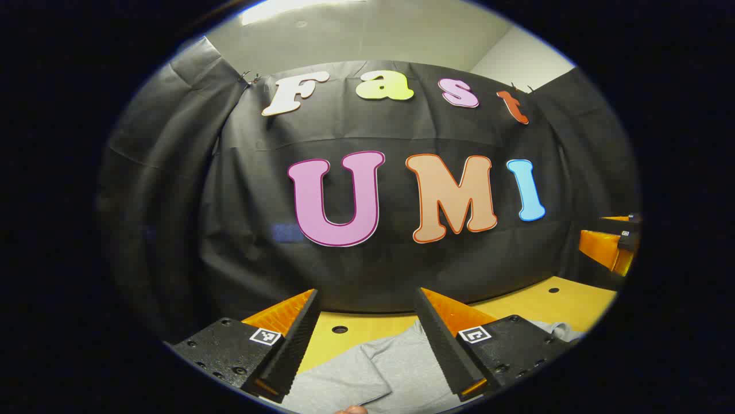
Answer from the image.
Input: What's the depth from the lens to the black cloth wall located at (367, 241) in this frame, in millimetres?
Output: 558 millimetres
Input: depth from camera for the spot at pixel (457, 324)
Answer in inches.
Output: 3.0 inches
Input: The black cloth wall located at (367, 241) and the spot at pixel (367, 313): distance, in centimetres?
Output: 32.0 centimetres
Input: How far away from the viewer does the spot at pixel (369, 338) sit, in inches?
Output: 16.3 inches
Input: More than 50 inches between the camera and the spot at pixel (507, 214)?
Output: No
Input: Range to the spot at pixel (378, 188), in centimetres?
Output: 56.7 centimetres
